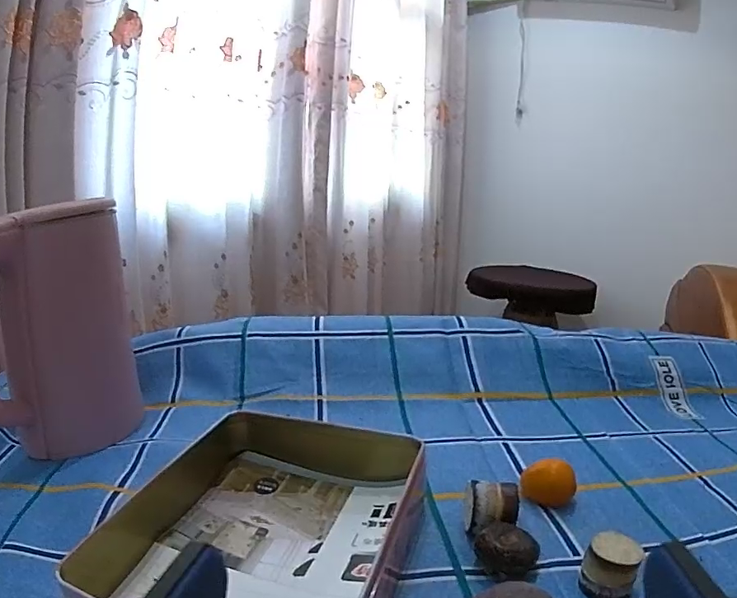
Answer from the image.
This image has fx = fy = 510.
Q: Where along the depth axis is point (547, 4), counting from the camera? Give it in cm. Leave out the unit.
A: 234.2
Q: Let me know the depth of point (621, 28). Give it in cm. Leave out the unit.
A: 218.2
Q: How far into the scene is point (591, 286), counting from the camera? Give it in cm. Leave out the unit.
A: 213.6
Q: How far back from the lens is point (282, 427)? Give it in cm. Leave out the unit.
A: 35.2
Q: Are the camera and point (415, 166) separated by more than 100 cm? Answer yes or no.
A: Yes.
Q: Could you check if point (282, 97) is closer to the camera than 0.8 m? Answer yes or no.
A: No.
